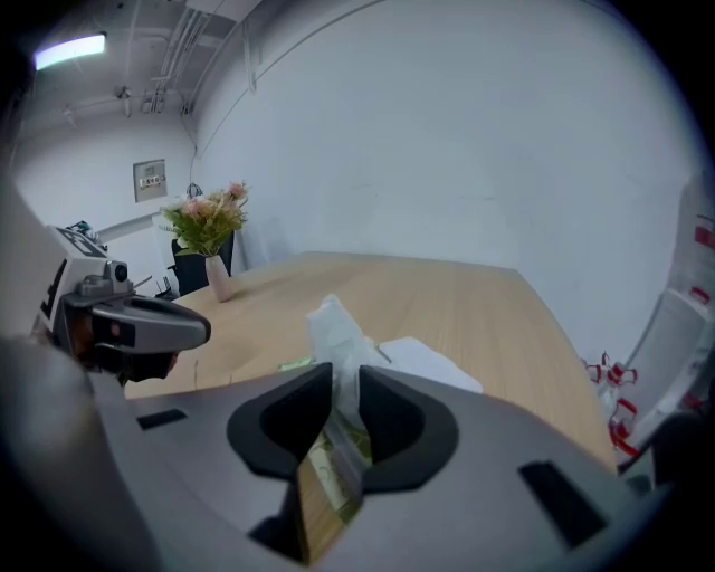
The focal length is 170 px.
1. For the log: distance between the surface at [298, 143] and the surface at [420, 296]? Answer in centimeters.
Just about 98.6 cm.
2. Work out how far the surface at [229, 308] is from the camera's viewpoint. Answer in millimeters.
370 mm.
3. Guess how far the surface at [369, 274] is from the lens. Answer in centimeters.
50.2 cm or so.
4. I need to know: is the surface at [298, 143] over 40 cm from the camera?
yes
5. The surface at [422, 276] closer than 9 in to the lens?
no
